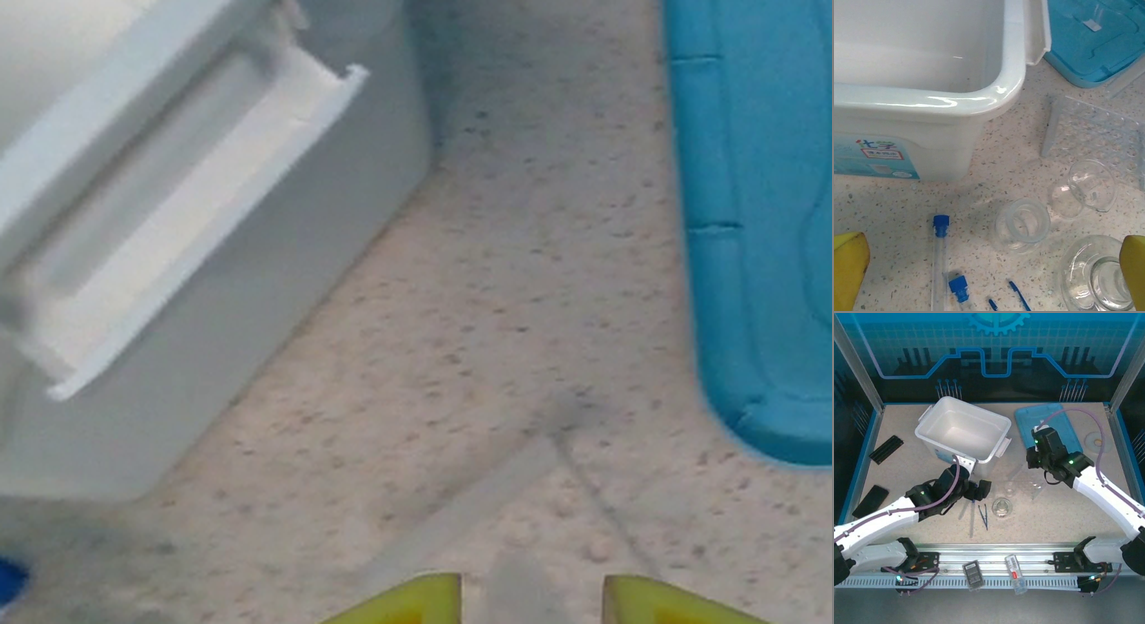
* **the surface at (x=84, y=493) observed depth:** 30 cm
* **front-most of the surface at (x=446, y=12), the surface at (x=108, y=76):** the surface at (x=108, y=76)
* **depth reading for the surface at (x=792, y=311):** 30 cm
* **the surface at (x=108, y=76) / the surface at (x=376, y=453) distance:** 18 cm
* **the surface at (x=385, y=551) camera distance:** 31 cm
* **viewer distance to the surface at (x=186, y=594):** 32 cm
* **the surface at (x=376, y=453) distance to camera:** 32 cm
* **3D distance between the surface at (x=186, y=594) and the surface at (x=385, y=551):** 7 cm
